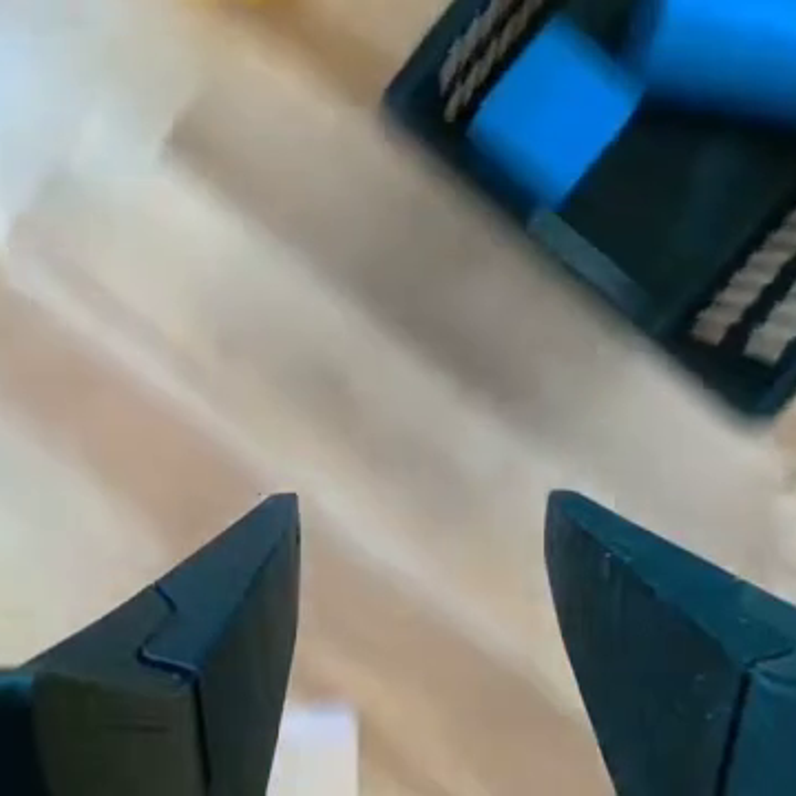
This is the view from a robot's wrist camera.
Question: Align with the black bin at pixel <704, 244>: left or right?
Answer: Looks like right.

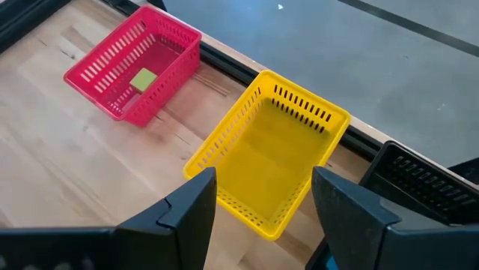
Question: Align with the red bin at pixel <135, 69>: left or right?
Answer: Looks like left.

